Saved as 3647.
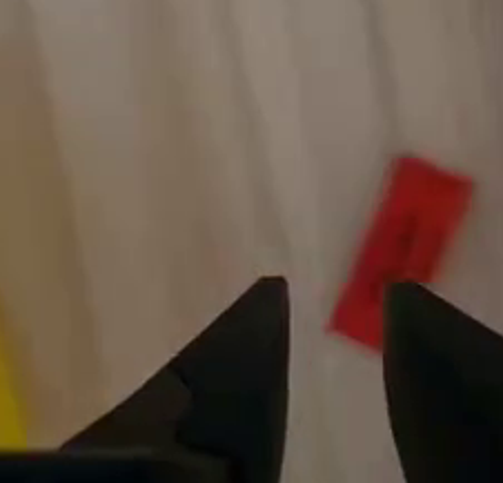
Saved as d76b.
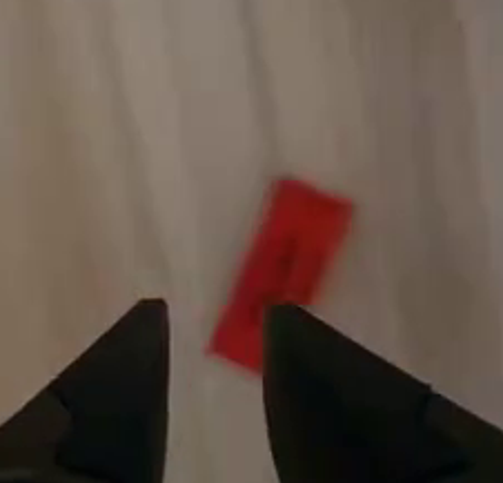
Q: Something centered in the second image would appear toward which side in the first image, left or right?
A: right
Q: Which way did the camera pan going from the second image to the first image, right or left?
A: left
